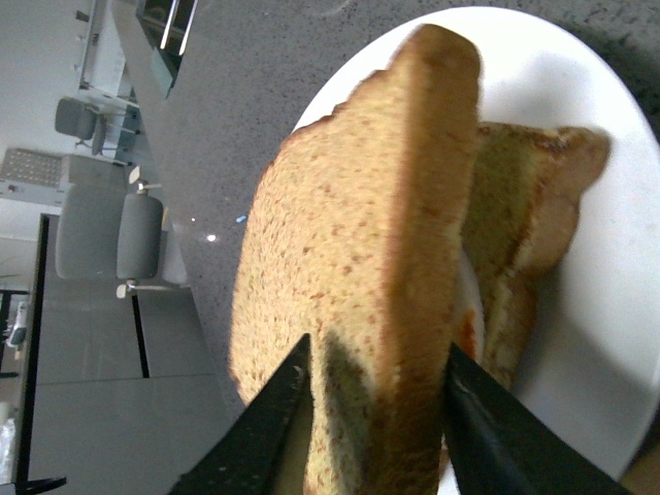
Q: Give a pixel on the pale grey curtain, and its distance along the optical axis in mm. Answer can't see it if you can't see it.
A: can't see it
Q: Point to a plate. Answer can't see it if you can't see it.
A: (609, 267)
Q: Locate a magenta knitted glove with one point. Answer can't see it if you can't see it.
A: can't see it
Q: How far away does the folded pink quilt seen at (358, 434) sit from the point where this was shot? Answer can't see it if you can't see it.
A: can't see it
